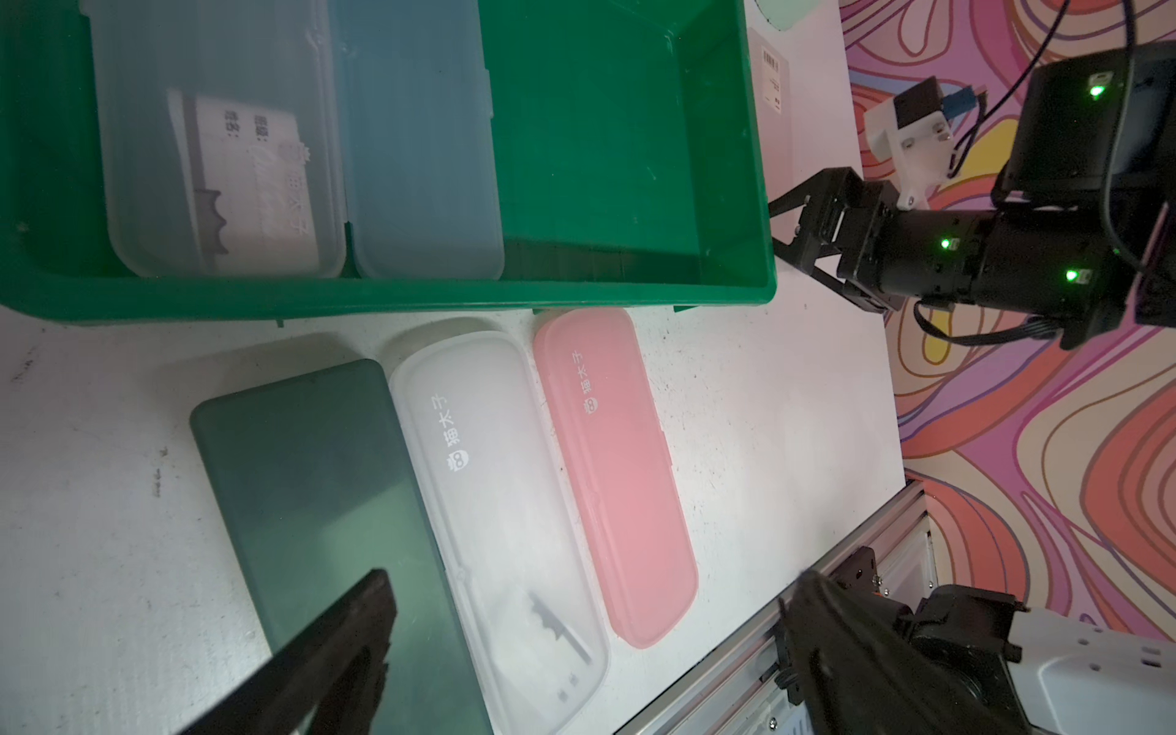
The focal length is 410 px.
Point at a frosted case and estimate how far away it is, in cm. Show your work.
Position in the image: (463, 386)
Edges: (441, 553), (570, 515)
Size in the image = √((570 − 441)² + (553 − 515)²) = 134 px
Real size ≈ 7.5 cm
Distance from the camera = focal length × real size ÷ size in the image = 410 × 7.5 ÷ 134 = 22.9 cm
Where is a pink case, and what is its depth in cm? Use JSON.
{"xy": [590, 363], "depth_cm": 26.4}
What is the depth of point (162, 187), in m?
0.154
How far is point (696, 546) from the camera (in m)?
0.331
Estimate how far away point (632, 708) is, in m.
0.283
